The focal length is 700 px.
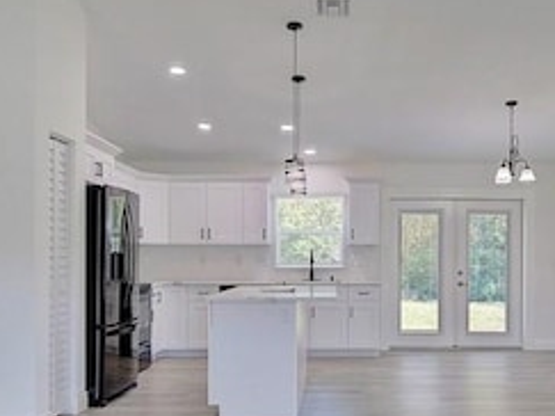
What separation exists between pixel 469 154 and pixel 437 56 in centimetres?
277

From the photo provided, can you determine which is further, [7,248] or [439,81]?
[439,81]

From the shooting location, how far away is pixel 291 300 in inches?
194

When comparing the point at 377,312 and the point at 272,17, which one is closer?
the point at 272,17

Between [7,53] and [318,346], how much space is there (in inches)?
196

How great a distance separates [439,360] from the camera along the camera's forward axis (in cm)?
776

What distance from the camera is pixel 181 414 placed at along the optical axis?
203 inches

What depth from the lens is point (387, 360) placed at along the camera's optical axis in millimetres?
7871

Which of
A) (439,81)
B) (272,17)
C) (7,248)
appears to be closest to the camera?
(7,248)

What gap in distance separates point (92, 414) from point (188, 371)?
2.18m

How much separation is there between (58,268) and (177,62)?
7.07 ft

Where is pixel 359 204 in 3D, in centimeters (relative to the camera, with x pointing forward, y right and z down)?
(864, 105, -3)

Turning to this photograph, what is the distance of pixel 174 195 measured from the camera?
8842 mm

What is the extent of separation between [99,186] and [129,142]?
2.96 m

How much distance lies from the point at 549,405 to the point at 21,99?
4324mm

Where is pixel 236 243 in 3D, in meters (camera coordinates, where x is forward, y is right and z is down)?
(8.85, -0.48, 0.46)

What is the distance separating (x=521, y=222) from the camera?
28.8ft

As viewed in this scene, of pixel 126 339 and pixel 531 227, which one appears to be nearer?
pixel 126 339

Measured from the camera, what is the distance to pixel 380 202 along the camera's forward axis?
8739 mm

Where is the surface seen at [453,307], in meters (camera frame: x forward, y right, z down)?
(8.84, 2.30, 1.30)

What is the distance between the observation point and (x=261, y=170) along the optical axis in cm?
898

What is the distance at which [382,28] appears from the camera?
18.1 ft

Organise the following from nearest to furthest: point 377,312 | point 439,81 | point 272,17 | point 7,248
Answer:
point 7,248
point 272,17
point 439,81
point 377,312
